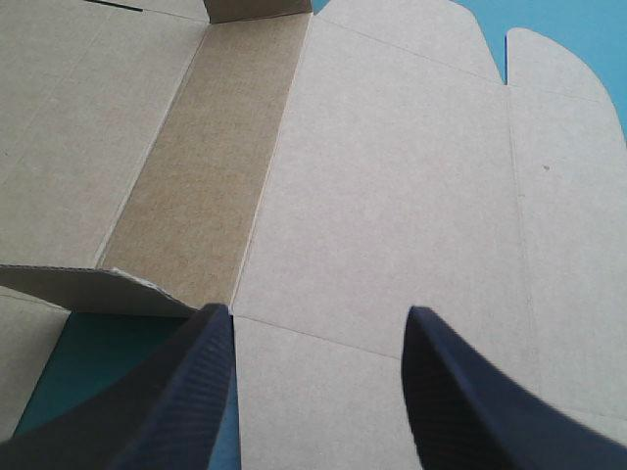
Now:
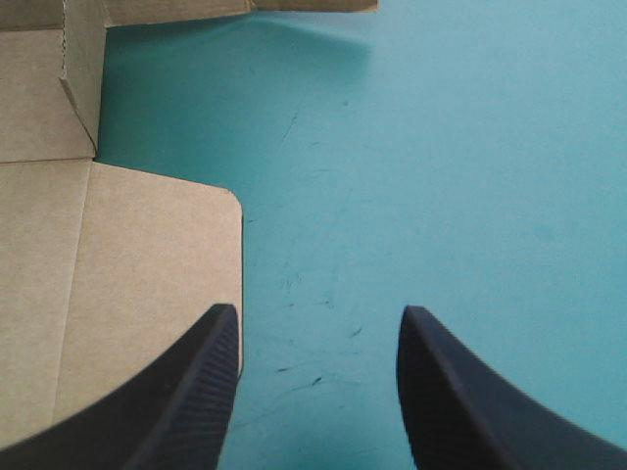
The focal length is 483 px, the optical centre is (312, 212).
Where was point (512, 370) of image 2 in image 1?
hidden
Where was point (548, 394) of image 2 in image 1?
hidden
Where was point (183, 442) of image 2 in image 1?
on the gripper
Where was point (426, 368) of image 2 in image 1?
on the gripper
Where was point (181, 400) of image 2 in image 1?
on the gripper
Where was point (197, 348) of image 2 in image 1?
on the gripper
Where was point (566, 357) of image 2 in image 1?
hidden
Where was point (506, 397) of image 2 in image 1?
on the gripper
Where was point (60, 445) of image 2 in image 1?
on the gripper
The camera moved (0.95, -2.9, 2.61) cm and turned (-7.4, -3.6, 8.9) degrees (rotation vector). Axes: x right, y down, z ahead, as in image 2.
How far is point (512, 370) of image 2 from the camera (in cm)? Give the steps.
Match in image 1: hidden, so can't triangulate
Depth by eye ≈ 25.5 cm
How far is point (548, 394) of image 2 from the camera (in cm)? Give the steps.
Match in image 1: hidden, so can't triangulate
Depth by eye ≈ 25.0 cm
